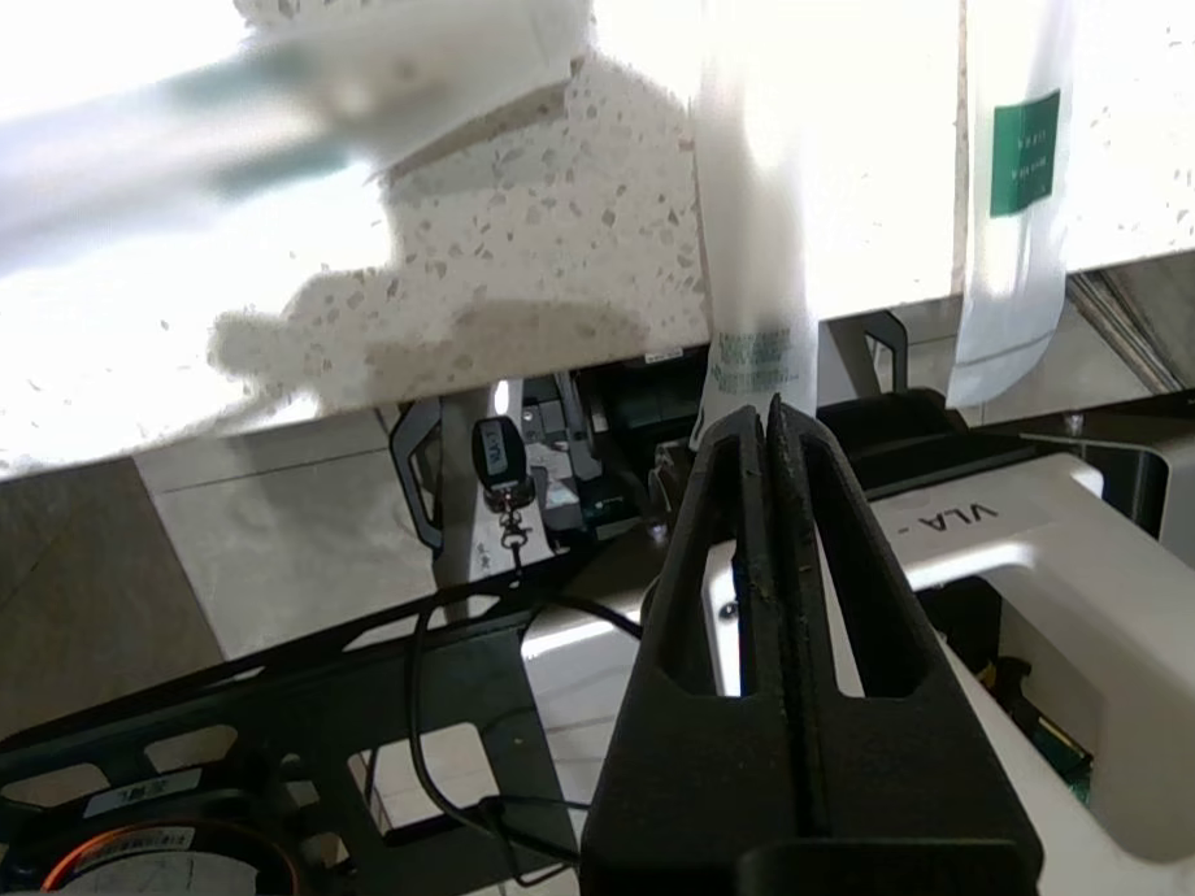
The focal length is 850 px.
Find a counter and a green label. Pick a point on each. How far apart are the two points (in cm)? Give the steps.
Counter: pixel (540, 273), depth ≈ 21.7 cm
Green label: pixel (1012, 194), depth ≈ 22.5 cm
Offset in the image plane ≈ 12.7 cm
Depth offset = 22.5 - 21.7 = 0.8 cm
Distance = sqrt(offset in the image plane^2 + depth offset^2) = sqrt(12.7^2 + 0.8^2) = 12.7 cm
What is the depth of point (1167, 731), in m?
0.296
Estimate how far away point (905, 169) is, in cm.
22.9
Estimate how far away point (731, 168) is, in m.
0.208
